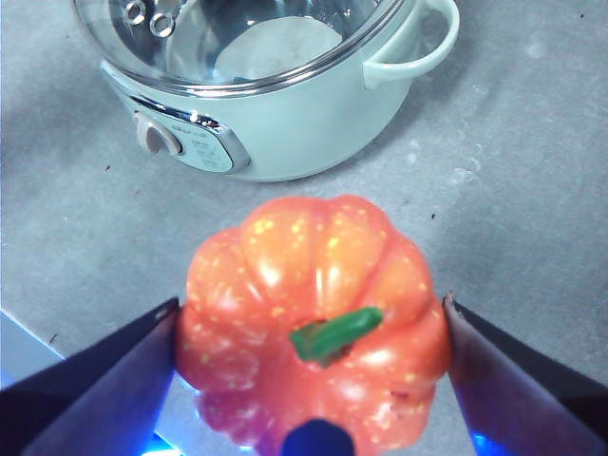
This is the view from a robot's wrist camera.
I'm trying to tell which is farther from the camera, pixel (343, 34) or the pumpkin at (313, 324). pixel (343, 34)
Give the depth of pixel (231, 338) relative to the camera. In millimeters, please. 98 mm
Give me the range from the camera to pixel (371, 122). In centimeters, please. 32.3 cm
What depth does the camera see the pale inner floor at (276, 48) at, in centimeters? 41.4 cm
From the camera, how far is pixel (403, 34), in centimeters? 27.2 cm
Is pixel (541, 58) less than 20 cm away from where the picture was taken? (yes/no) no
